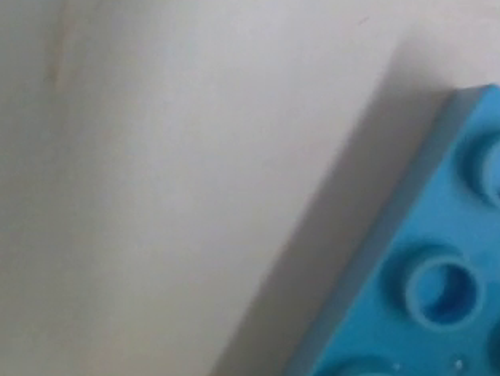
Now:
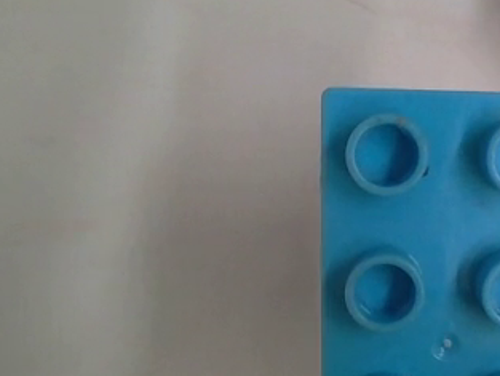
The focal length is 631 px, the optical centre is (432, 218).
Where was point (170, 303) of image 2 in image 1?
out of view
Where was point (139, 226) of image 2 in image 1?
out of view
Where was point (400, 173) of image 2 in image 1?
moved
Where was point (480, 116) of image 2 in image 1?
moved
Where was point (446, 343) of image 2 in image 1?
moved
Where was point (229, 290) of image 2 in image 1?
out of view
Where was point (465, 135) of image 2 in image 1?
moved
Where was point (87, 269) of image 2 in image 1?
out of view
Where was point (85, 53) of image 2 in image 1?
out of view
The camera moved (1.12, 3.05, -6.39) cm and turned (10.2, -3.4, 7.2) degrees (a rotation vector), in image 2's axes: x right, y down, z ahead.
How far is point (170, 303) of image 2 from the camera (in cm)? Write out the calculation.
Match in image 1: out of view, so can't triangulate
Depth by eye ≈ 14.7 cm
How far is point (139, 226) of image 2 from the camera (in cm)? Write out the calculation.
Match in image 1: out of view, so can't triangulate
Depth by eye ≈ 14.7 cm
